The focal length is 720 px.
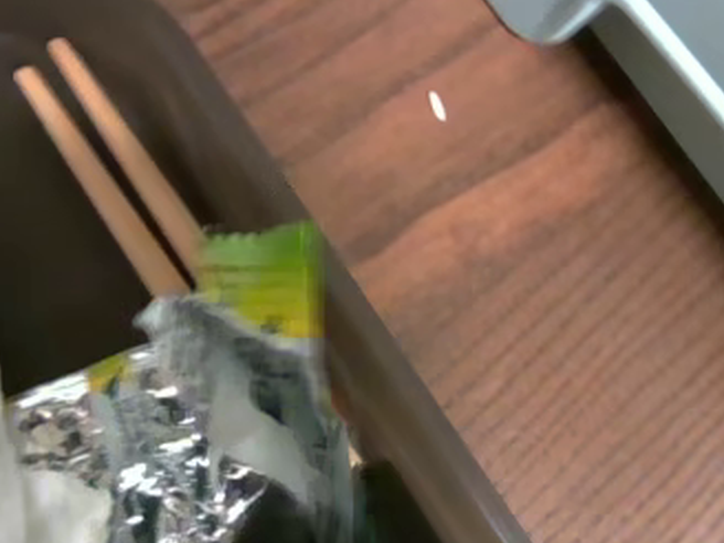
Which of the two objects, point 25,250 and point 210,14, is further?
point 210,14

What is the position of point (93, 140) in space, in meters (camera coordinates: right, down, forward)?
(-0.055, -0.027, 0.143)

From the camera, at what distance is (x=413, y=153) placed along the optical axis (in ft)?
0.536

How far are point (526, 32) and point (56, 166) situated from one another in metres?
0.111

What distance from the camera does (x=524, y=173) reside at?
16.9cm

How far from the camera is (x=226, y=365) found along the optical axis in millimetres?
97

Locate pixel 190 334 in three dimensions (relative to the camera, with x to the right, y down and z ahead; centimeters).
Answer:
(-2.4, 0.9, 9.8)

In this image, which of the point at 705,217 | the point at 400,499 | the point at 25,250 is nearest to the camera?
the point at 400,499

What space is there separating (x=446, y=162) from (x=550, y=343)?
0.153ft

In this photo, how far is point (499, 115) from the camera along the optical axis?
0.559 feet

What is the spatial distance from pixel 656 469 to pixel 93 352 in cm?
12.1

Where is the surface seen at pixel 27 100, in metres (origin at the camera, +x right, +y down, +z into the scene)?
(-0.068, -0.035, 0.142)

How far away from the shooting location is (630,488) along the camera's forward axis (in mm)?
158

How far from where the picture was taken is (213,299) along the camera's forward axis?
98mm

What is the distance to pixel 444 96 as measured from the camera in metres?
0.168

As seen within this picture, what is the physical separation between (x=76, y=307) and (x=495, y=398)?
88mm

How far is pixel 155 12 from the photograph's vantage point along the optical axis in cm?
14.8

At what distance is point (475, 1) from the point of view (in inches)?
6.94

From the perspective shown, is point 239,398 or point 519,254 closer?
point 239,398

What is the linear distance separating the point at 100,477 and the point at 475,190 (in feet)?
0.324

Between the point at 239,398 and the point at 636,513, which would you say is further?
the point at 636,513

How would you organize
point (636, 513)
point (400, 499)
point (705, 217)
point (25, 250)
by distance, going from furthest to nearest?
point (705, 217) > point (636, 513) > point (25, 250) > point (400, 499)

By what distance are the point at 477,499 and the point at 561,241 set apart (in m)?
0.062
